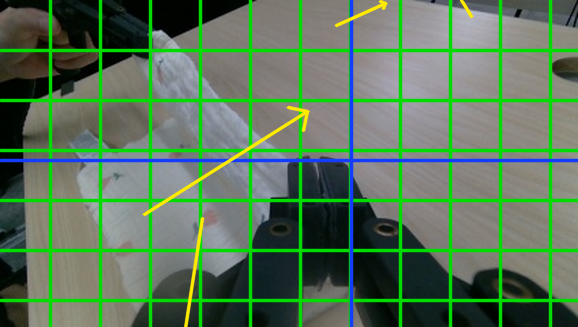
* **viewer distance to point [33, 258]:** 257 mm
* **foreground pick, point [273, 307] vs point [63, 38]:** point [273, 307]
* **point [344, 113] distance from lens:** 313 mm
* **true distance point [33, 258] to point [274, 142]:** 238 mm
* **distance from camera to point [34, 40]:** 289 mm
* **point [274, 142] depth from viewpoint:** 302 mm
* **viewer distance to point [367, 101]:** 320 mm
